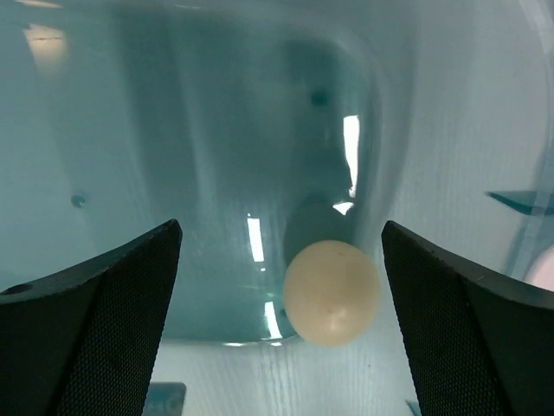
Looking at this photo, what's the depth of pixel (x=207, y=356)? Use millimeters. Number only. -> 208
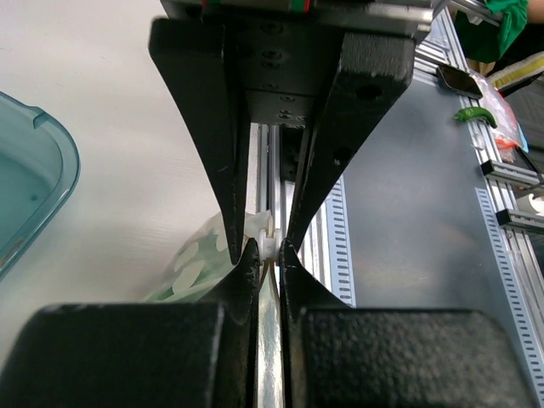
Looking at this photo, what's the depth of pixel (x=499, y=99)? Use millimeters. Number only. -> 989
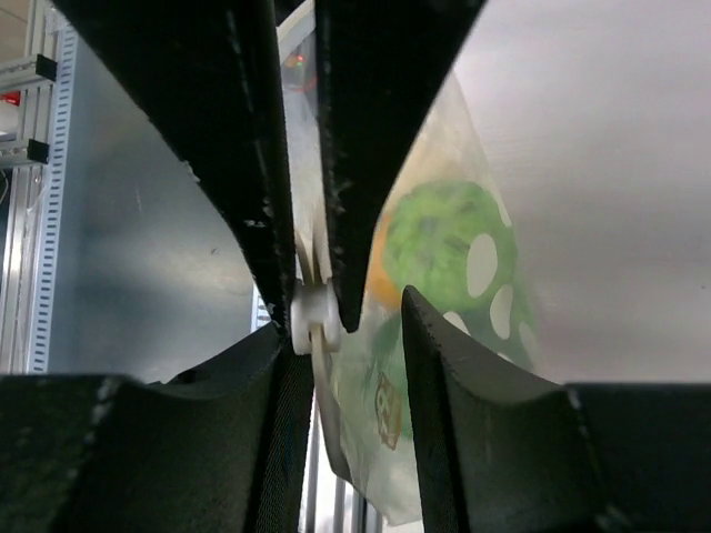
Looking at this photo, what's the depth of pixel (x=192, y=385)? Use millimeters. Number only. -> 70
